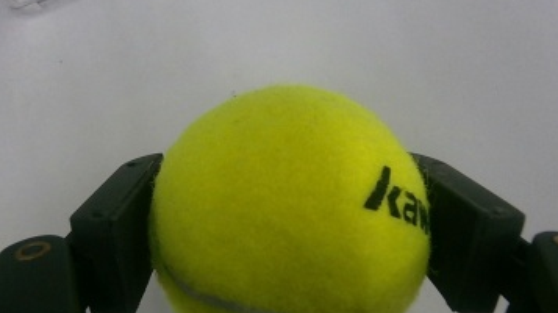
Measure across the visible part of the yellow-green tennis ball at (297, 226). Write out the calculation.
True span ≈ 6.4 cm
Edges: (149, 226), (429, 226)
Span in pixels = 429 - 149 = 280 px
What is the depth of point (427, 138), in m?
0.138
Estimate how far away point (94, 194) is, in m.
0.081
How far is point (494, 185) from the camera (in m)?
0.134
